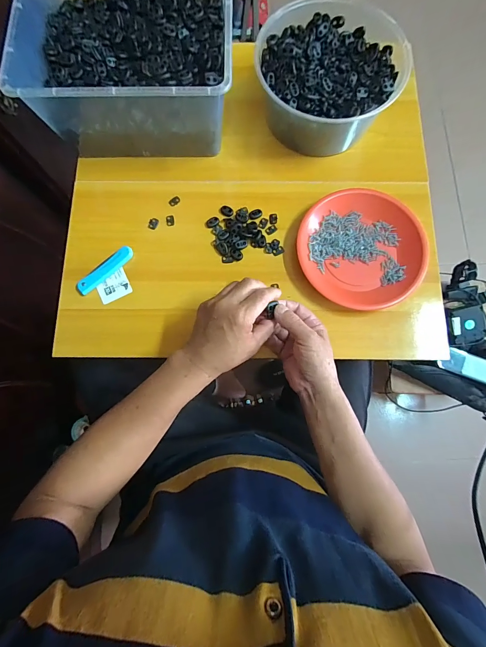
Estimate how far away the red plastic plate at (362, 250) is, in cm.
49.2
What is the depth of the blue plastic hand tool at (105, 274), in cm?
49.8
